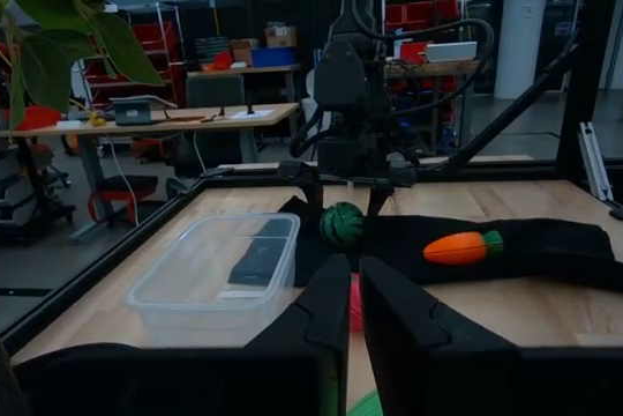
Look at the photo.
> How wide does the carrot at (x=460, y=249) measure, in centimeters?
about 3.8 centimetres
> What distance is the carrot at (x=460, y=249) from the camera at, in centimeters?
about 44.7 centimetres
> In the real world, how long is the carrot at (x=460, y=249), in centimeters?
about 9.5 centimetres
